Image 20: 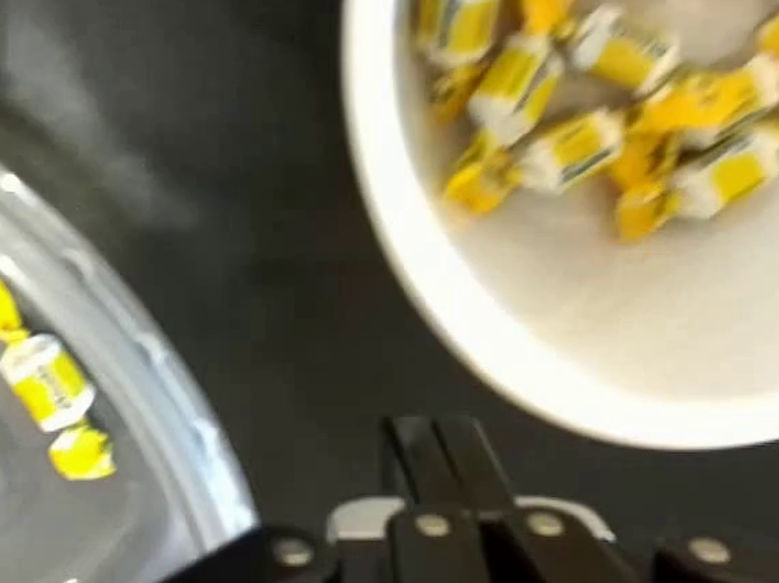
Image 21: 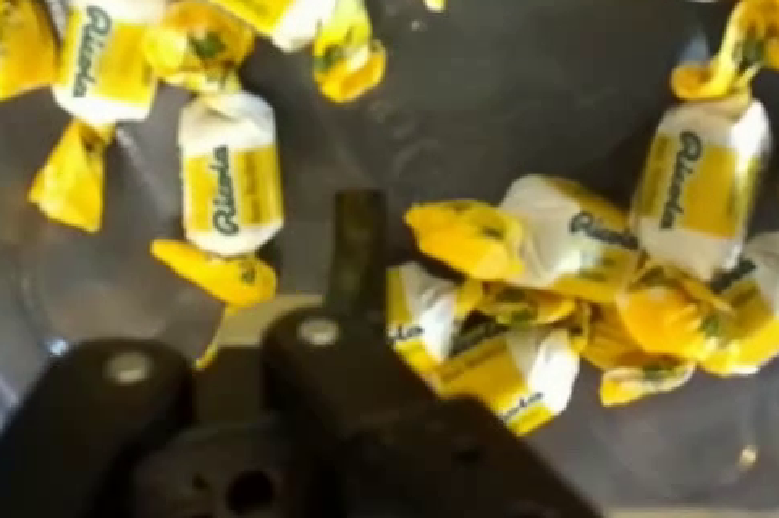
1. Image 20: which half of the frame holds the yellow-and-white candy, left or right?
Right.
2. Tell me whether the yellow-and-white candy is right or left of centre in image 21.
Left.
